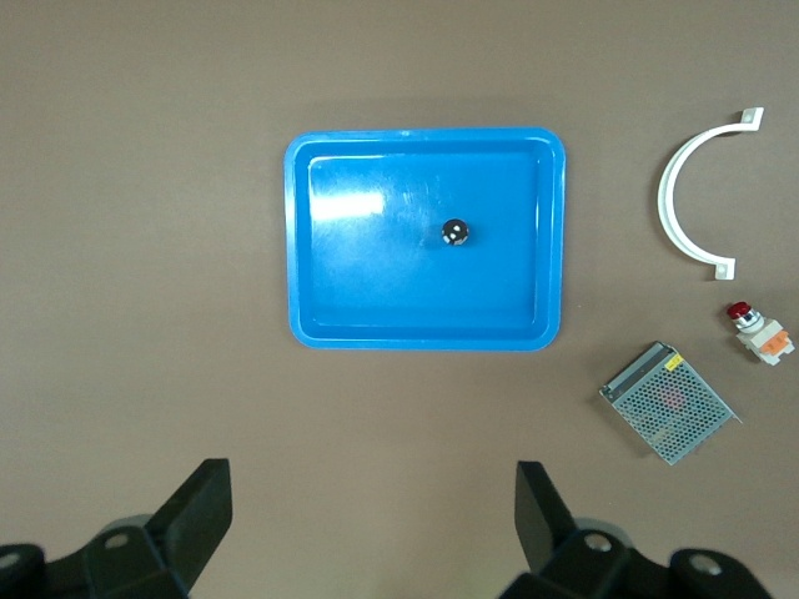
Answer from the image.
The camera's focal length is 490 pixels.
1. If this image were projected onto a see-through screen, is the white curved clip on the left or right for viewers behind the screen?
left
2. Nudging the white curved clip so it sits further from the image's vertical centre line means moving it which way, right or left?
right
